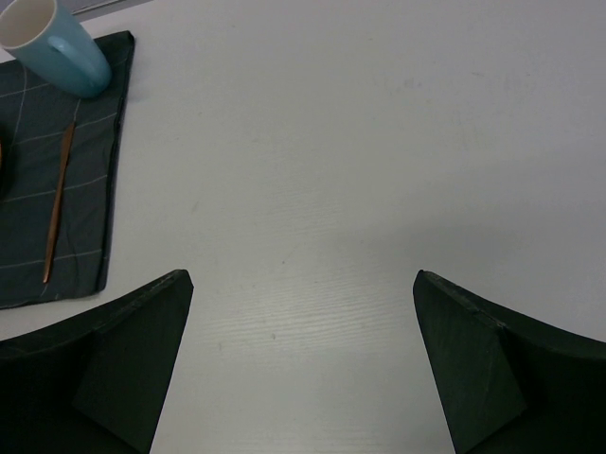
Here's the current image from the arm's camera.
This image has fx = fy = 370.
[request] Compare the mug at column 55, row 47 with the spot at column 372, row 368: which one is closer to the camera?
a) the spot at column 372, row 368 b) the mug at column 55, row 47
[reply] a)
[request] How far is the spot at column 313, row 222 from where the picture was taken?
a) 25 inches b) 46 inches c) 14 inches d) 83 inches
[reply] c)
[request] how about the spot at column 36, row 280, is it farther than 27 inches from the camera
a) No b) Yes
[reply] a)
